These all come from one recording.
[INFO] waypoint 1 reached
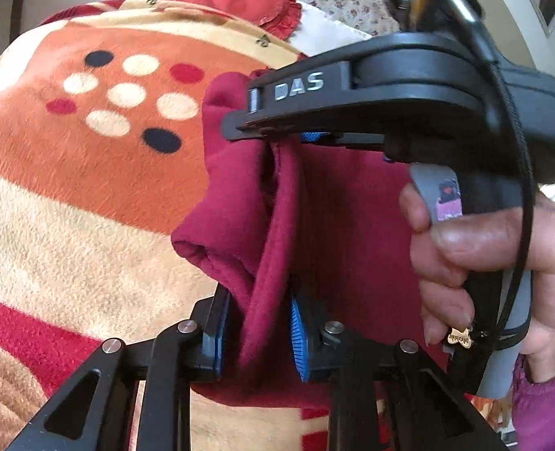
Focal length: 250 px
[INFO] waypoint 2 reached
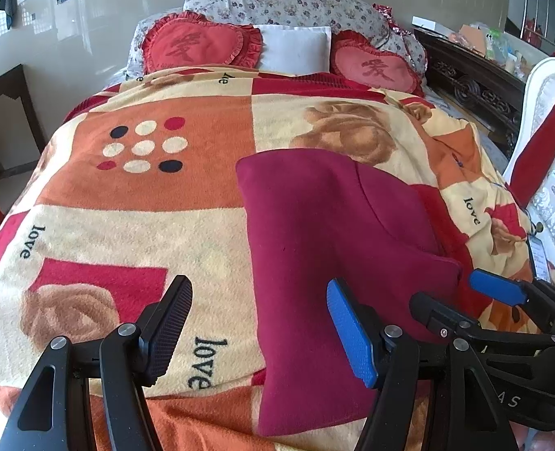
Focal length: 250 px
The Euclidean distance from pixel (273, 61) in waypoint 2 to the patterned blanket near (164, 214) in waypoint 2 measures 69cm.
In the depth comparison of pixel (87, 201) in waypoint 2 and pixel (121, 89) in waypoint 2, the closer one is pixel (87, 201) in waypoint 2.
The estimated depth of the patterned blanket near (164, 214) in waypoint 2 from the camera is 28cm.
